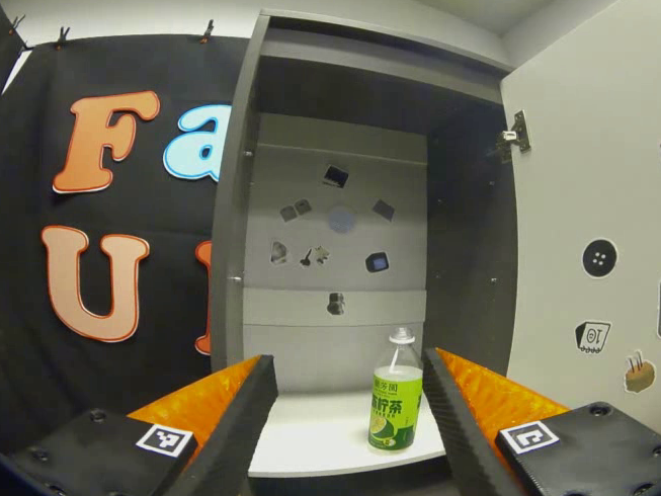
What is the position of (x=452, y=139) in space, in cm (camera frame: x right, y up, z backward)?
(23.2, 22.9, -54.7)

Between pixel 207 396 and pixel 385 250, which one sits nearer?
pixel 207 396

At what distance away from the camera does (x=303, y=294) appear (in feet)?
1.878

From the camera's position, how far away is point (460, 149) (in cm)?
52.7

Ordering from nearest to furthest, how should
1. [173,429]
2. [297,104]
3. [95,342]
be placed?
[173,429] < [297,104] < [95,342]

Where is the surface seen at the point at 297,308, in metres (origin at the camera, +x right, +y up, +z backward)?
(-0.060, -0.123, -0.568)

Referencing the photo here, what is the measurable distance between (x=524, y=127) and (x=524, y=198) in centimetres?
11.5

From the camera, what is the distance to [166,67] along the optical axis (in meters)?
0.703

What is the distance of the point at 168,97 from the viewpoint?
2.289 feet

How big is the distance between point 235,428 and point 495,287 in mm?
432

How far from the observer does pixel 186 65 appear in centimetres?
71.8

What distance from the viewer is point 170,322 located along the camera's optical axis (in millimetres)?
660

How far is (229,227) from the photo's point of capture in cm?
28.1

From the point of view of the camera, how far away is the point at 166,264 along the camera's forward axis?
2.166 ft

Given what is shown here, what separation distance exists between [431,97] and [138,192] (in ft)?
2.171

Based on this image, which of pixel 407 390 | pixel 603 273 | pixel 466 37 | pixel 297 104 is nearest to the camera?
pixel 603 273

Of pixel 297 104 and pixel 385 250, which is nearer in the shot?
pixel 297 104

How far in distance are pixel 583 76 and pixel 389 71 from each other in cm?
25.7

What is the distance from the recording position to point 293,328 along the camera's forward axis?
1.858 feet

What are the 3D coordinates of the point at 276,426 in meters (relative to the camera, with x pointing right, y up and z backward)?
(-0.086, -0.322, -0.432)

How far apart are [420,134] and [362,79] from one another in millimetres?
298

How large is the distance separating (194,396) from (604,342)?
353 mm

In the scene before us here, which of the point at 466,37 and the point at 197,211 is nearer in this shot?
the point at 197,211
